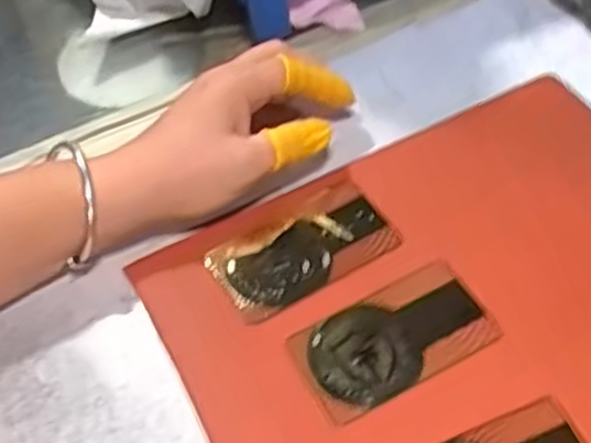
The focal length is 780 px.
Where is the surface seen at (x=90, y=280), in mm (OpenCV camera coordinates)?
(-101, 29, 384)

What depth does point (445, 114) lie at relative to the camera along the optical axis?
43.8 centimetres

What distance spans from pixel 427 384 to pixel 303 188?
12.6cm

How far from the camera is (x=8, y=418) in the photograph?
0.342 m

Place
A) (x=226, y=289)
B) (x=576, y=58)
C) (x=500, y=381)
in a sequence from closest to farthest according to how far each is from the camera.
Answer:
(x=500, y=381) < (x=226, y=289) < (x=576, y=58)

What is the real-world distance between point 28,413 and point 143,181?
116 mm

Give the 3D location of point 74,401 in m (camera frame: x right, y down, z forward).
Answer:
(-0.098, 0.080, 0.344)

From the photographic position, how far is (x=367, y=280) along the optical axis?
0.363 meters

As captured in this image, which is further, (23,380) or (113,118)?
(113,118)

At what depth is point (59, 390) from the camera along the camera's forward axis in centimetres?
34.8

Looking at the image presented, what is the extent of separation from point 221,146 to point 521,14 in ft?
0.721

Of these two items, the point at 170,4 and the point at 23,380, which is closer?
the point at 23,380

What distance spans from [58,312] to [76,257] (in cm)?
2.8

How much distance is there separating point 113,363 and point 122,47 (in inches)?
9.15

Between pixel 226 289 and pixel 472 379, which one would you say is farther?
pixel 226 289

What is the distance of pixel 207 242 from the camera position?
15.28 inches

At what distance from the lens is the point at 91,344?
36.2 centimetres

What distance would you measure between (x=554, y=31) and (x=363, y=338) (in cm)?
23.9

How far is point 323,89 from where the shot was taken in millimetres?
403

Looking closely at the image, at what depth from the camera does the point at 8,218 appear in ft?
1.159

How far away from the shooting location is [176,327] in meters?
0.361

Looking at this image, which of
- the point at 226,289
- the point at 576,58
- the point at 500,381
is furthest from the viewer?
the point at 576,58

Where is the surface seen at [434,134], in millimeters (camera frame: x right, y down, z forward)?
(75, -47, 424)
